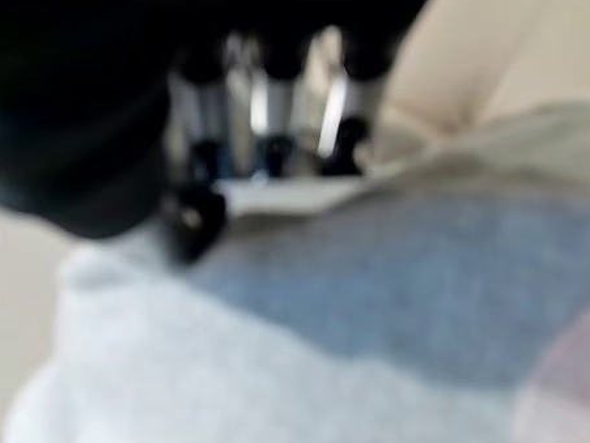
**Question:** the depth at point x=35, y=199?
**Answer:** Roughly 6.6 cm.

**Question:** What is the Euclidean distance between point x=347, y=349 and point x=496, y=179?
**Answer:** Somewhere around 5.7 cm.

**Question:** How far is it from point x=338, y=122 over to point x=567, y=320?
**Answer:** 7.3 cm or so.

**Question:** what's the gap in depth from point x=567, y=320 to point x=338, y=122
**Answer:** It's 3.3 cm farther away.

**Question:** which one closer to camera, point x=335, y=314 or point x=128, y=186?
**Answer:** It's point x=128, y=186.

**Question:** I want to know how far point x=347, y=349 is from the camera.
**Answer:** It's 9.1 cm away.

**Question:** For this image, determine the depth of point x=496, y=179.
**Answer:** Roughly 11.0 cm.

